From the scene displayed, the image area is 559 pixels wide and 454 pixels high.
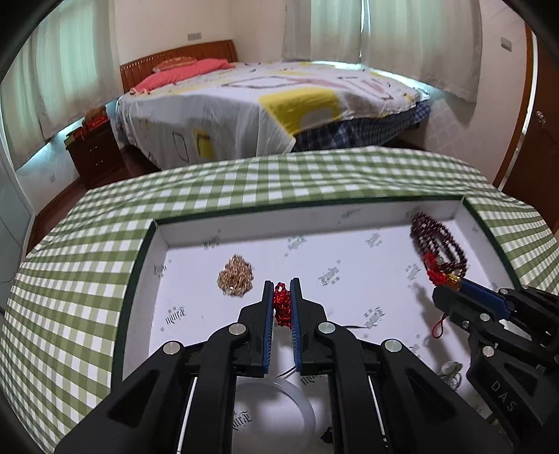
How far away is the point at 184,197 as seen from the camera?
9.53 inches

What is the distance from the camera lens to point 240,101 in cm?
34.0

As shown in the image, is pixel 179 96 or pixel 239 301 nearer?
pixel 239 301

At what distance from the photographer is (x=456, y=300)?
9.7 cm

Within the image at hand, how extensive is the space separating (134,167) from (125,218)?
5.445 feet

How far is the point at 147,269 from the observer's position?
0.148 metres

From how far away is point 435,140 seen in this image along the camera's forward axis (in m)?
1.163

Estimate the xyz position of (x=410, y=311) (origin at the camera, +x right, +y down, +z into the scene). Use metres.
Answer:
(0.099, 0.061, 0.137)

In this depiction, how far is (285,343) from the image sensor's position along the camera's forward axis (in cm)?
13.0

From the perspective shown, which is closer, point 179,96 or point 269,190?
point 269,190

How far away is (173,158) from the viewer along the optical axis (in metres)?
0.713

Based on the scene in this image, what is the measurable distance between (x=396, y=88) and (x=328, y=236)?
1187 millimetres

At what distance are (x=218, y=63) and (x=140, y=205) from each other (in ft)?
6.539

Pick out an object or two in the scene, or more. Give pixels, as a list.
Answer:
- clear bangle (279, 394)

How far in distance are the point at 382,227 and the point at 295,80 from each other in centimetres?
55.3

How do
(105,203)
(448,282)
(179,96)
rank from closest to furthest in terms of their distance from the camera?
(448,282) < (105,203) < (179,96)

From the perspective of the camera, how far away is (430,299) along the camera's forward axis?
5.56 inches

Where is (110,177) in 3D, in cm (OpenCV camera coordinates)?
(-147.6, -47.8, 134.6)
